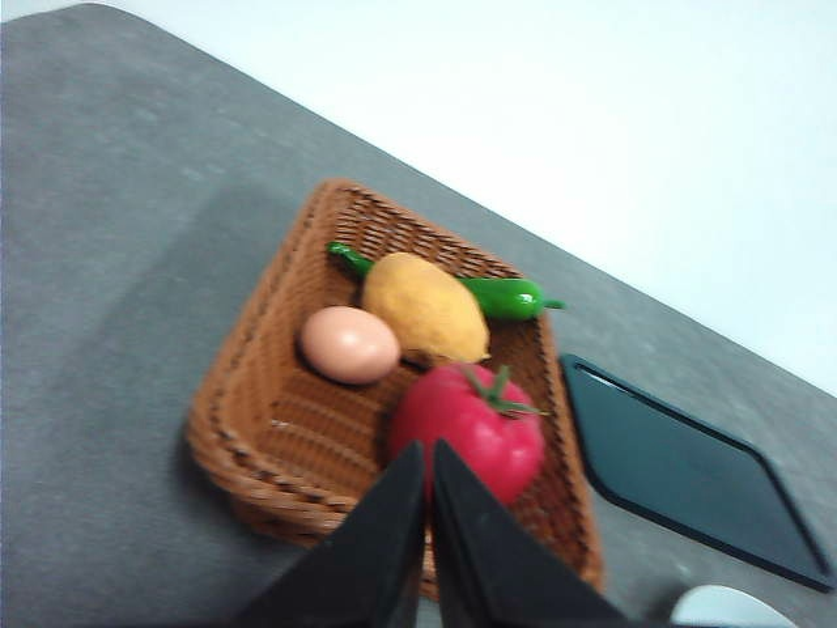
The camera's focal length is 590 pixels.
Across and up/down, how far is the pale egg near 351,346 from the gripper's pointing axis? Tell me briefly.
It's 4.4 cm left and 6.2 cm down.
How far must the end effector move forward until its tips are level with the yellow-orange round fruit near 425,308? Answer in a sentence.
The gripper's remaining advance to be level with the yellow-orange round fruit near 425,308 is 24.1 cm.
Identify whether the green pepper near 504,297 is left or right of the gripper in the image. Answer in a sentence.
For alignment with the green pepper near 504,297, the direction of travel is right.
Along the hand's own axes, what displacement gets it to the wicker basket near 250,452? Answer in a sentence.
Move the gripper 6.6 cm left, 5.2 cm down and 8.1 cm forward.
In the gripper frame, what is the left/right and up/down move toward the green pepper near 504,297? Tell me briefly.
You'd move 5.4 cm right and 6.9 cm down.
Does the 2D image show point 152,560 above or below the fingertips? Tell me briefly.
Point 152,560 appears below the fingertips in the 2D image.
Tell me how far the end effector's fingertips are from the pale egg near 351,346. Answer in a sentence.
Measured at the fingertips, my distance to the pale egg near 351,346 is 21.3 cm.
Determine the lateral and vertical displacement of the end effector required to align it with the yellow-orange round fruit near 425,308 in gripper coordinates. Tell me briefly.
Shift 0.3 cm left and 5.4 cm down.
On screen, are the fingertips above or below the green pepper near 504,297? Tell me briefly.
The fingertips appear below the green pepper near 504,297 in the photo.
